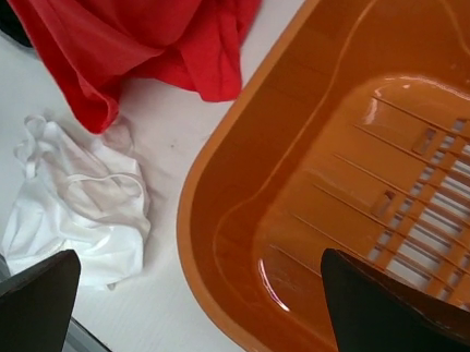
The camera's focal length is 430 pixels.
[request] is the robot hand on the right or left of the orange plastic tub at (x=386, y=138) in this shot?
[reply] left
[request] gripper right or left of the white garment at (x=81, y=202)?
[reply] right
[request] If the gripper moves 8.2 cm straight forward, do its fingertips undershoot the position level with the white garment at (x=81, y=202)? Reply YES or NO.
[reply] YES
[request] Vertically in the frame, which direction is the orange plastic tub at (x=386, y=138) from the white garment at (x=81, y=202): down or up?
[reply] up
